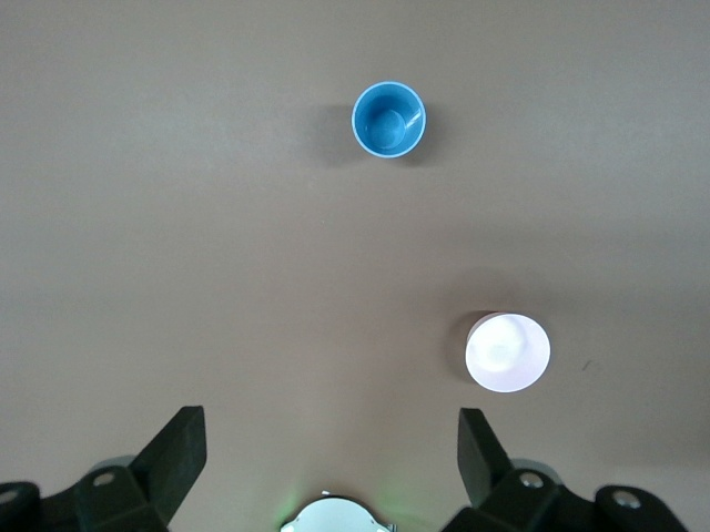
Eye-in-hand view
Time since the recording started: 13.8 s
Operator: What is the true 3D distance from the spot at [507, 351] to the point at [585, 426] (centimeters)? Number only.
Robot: 18.6
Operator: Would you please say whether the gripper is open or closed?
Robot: The gripper is open.
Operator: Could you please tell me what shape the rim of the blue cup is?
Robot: Round, like a circle
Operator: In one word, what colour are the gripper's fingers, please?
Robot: Black
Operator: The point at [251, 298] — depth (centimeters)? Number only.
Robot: 64.1
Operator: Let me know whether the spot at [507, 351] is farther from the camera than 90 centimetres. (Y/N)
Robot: N.
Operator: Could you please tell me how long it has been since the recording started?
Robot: 13.8 seconds
